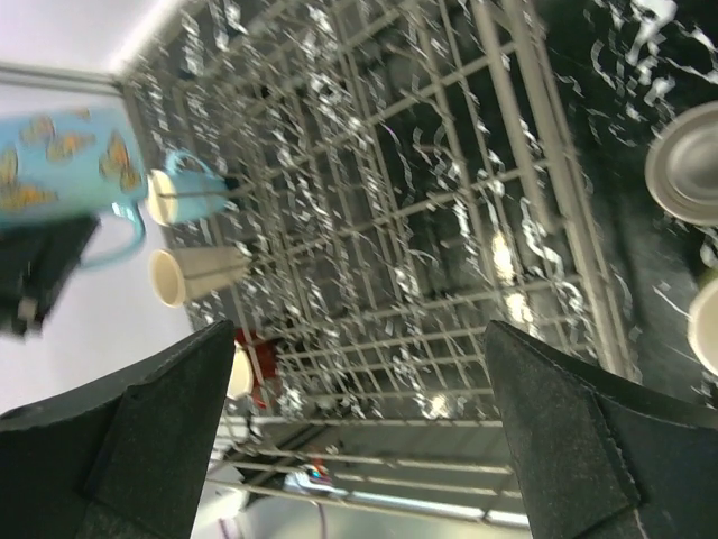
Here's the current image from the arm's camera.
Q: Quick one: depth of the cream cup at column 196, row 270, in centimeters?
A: About 65.5 centimeters.
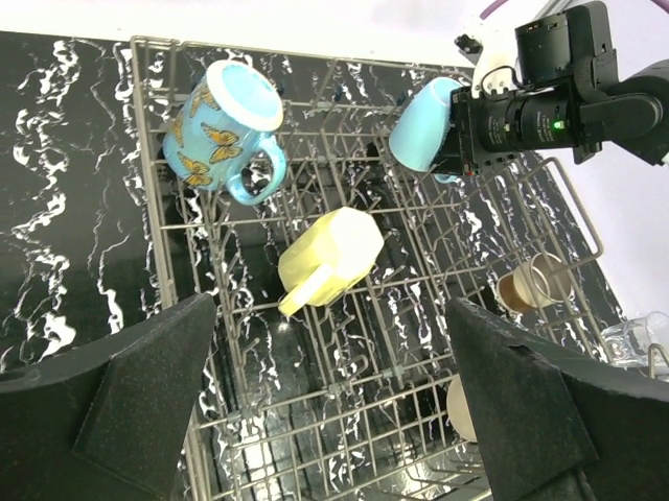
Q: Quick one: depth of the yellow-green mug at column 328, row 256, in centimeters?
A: About 40.1 centimeters.
